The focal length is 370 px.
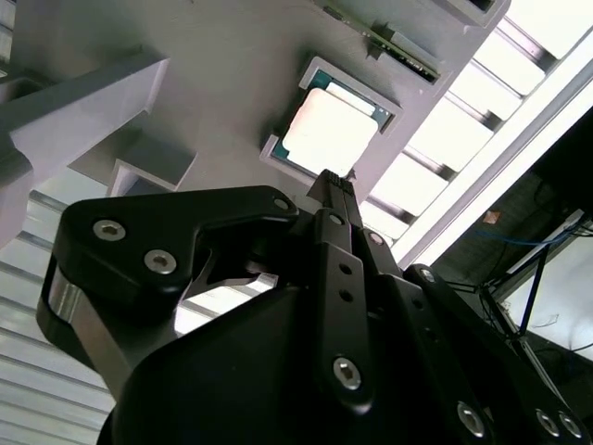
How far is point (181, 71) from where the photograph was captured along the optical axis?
0.657 feet

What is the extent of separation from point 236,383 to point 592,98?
255 millimetres

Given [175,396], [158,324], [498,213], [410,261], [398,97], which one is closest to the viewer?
[175,396]

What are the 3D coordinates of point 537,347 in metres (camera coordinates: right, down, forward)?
(0.972, 0.508, 1.454)

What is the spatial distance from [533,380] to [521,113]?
180 millimetres

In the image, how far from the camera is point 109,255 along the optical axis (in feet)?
0.24

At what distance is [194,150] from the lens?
0.23m

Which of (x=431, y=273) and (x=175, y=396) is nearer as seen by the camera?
(x=175, y=396)

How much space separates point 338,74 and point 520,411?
0.16 m

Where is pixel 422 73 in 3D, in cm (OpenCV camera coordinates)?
(6.2, -7.2, 17.9)

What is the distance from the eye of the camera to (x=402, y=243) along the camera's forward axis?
0.878ft

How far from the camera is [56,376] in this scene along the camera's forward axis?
359 mm

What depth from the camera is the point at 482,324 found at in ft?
0.35

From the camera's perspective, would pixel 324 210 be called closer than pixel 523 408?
No

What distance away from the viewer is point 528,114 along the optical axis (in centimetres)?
21.7

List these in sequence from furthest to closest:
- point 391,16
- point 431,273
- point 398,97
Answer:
1. point 398,97
2. point 391,16
3. point 431,273

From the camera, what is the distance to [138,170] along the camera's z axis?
0.621 feet

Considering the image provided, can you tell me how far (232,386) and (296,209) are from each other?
0.07 m

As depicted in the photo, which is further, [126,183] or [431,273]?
[126,183]

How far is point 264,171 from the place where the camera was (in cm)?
23.2

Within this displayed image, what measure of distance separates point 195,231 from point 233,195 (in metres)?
0.02

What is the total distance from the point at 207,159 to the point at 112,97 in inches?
3.13

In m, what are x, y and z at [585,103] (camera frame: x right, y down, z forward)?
(0.170, -0.069, 0.212)
